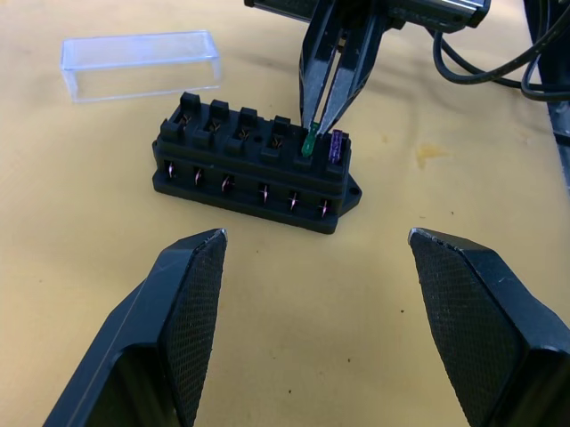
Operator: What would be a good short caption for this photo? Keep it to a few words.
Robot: Robot gripper at a black fuse box
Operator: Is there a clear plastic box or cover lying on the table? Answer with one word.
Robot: Yes
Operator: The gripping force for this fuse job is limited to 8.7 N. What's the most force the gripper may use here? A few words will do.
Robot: 8.7 N
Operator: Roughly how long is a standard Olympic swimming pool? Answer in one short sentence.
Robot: An Olympic swimming pool is 50 metres long.
Operator: Tell me if point column 289, row 214 is nearer to the camera than 9.7 centimeters. True or false?
Robot: False
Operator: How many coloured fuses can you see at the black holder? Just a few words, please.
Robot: Two fuses
